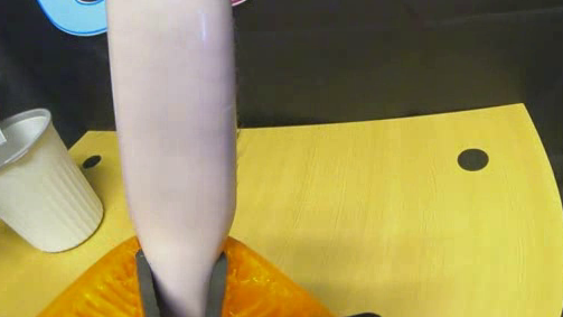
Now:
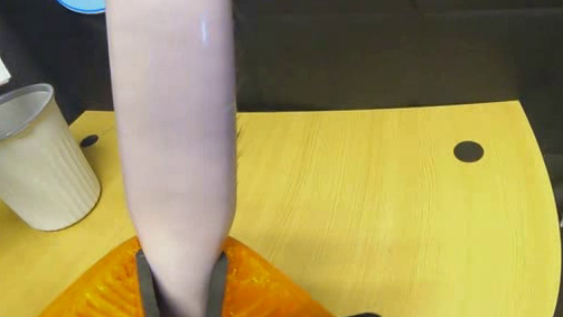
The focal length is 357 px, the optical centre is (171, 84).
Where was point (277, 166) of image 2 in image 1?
[280, 177]
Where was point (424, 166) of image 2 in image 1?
[428, 175]
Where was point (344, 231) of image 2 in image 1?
[346, 247]
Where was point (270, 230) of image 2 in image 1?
[276, 238]
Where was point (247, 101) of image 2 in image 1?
[249, 115]
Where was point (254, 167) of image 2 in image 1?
[258, 179]
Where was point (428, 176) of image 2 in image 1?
[432, 184]
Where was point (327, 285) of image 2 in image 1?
[330, 302]
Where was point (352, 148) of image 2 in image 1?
[354, 161]
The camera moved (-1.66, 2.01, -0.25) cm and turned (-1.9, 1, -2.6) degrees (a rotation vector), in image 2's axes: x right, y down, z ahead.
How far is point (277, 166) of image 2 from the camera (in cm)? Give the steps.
Match in image 1: (280, 177)
Lens distortion: too large to triangulate
Estimated depth ≈ 58.5 cm
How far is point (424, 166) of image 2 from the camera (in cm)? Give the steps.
Match in image 1: (428, 175)
Lens distortion: too large to triangulate
Estimated depth ≈ 44.9 cm
